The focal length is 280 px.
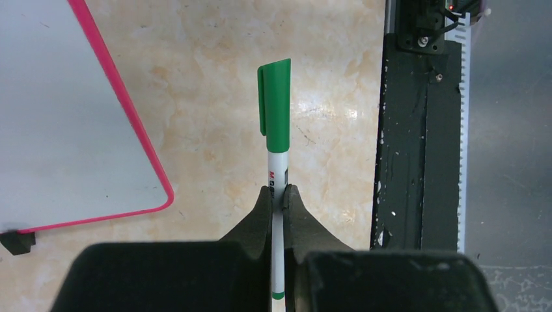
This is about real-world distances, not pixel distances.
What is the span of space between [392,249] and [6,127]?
15.10 inches

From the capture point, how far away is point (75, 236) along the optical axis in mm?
293

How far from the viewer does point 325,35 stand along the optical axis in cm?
36.7

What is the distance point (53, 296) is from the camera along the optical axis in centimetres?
28.4

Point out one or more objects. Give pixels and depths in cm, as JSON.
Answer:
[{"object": "green cap", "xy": [275, 114], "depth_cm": 12.4}]

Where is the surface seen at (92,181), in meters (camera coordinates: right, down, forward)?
(-0.153, 0.021, 0.227)

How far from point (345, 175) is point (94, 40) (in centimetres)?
28.8

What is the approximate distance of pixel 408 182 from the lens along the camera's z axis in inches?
14.39

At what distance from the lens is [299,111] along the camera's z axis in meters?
0.351

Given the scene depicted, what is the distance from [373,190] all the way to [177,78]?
27.6cm

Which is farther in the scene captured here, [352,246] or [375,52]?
[375,52]

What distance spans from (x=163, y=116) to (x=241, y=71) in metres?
0.105

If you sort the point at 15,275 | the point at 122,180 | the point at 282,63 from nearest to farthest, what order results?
the point at 282,63 → the point at 122,180 → the point at 15,275

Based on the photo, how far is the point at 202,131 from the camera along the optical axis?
0.327 metres

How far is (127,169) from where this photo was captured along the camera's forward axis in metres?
0.224

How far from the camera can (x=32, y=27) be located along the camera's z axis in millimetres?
131

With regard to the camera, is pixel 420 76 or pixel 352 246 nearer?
pixel 352 246

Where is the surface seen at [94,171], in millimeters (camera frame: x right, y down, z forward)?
(-145, 12, 218)
